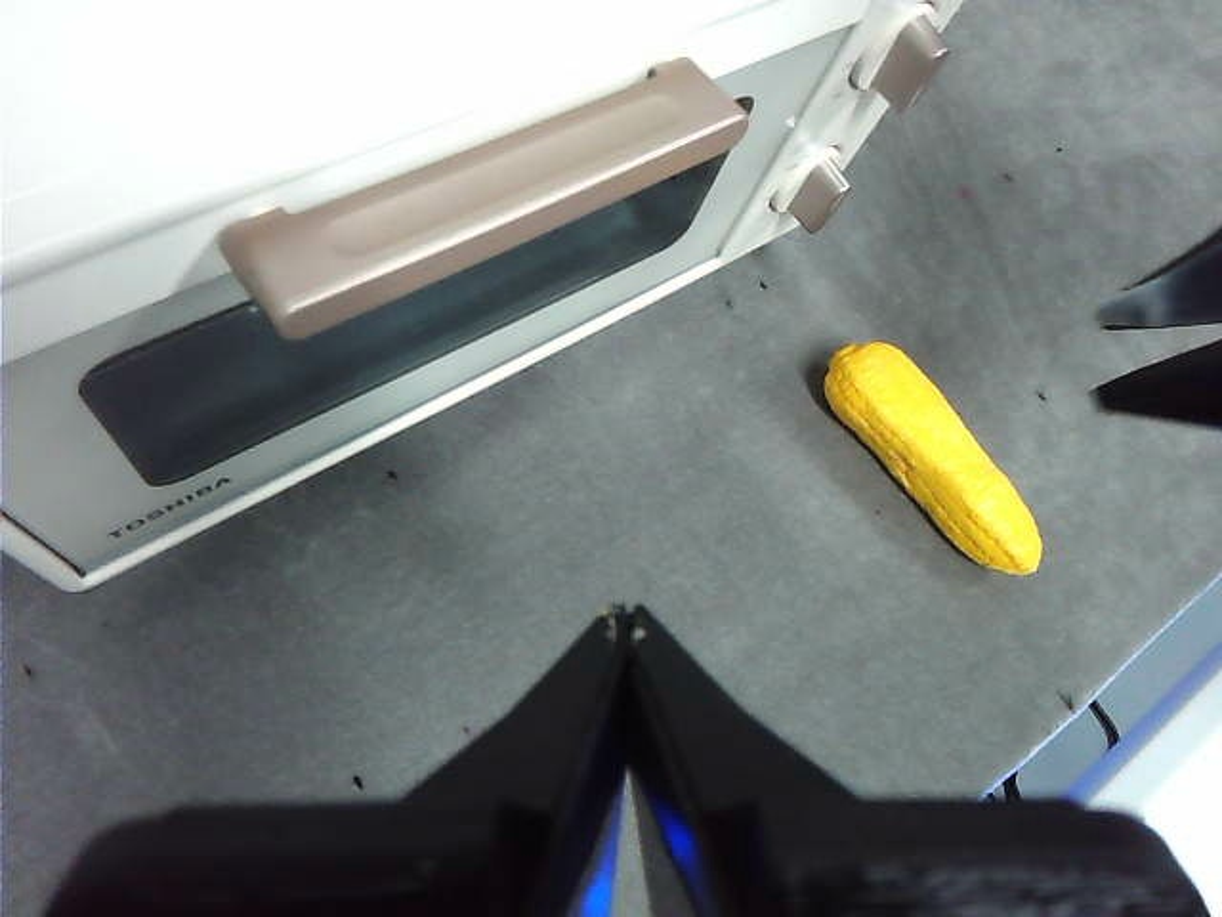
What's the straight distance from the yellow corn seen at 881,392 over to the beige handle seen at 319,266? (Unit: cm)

about 29.4 centimetres

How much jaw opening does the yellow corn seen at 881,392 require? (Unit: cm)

about 4.0 centimetres

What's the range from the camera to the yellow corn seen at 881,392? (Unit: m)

about 0.413 metres

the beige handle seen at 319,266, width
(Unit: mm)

about 26 millimetres

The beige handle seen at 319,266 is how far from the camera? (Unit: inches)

about 7.4 inches

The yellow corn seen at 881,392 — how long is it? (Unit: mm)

about 136 millimetres

